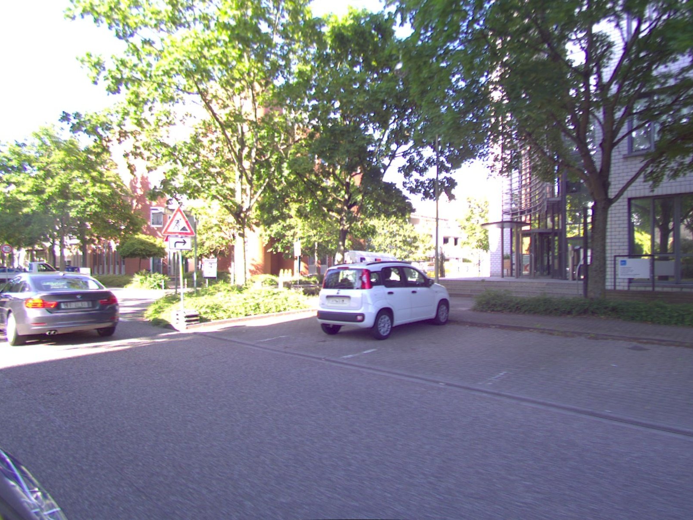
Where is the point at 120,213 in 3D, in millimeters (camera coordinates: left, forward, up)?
(14817, 28785, 2978)

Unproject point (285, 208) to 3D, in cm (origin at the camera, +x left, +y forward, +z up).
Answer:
(297, 2127, 244)

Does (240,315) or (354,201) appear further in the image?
(354,201)

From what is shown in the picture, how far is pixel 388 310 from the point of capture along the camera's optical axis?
8.73 m

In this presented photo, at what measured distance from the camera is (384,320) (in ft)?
28.0

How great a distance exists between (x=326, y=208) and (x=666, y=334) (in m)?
12.4

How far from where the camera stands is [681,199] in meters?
13.9

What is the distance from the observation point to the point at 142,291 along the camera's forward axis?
30.1 meters

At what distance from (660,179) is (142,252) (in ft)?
126

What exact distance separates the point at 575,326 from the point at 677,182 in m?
8.61

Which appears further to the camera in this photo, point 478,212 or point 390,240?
point 390,240

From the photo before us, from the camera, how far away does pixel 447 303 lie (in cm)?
1041

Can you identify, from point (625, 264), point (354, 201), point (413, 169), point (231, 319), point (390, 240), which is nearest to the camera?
point (231, 319)

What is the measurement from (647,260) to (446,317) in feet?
21.6

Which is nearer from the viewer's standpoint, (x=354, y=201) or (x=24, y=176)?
(x=354, y=201)

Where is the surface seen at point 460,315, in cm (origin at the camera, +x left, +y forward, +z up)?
(-299, 1120, -140)

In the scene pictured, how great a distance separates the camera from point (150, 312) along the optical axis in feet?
43.3

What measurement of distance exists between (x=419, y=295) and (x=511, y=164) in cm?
963

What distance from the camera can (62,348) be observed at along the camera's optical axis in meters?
8.22

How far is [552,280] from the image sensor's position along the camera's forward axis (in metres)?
17.9

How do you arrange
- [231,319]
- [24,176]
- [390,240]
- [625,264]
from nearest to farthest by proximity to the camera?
[231,319], [625,264], [24,176], [390,240]

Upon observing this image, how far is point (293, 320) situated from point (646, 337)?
26.1 feet

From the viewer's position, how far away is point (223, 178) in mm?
19808
